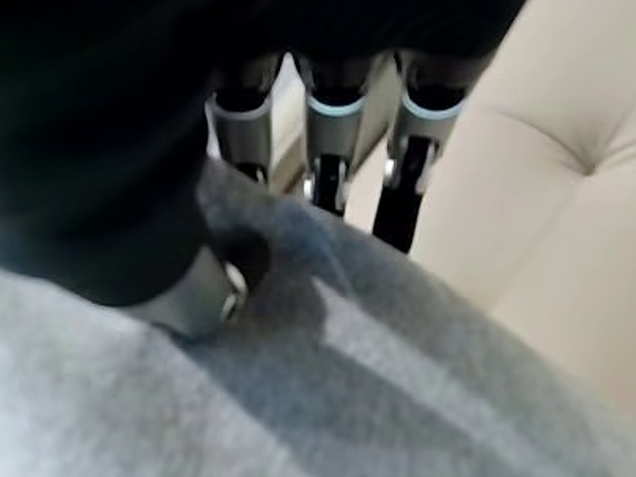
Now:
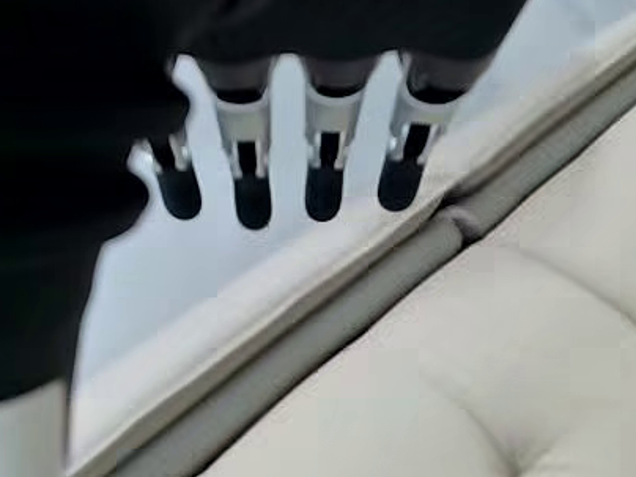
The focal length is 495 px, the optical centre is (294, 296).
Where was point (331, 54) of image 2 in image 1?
on the gripper
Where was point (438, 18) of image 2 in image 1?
on the gripper
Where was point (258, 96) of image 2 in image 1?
on the gripper
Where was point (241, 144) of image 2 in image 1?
on the gripper
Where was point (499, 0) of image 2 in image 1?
on the gripper
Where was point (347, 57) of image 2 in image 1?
on the gripper
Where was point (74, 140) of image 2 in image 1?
on the gripper
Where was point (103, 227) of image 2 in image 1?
on the gripper
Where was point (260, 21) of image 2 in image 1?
on the gripper
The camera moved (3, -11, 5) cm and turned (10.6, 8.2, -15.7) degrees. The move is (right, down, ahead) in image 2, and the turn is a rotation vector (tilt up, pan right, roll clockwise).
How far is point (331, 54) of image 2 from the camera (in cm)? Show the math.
Same point in image 1: it moves with the camera, so can't triangulate
Depth ≈ 7.9 cm
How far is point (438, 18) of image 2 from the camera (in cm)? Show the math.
Same point in image 1: it moves with the camera, so can't triangulate
Depth ≈ 7.4 cm
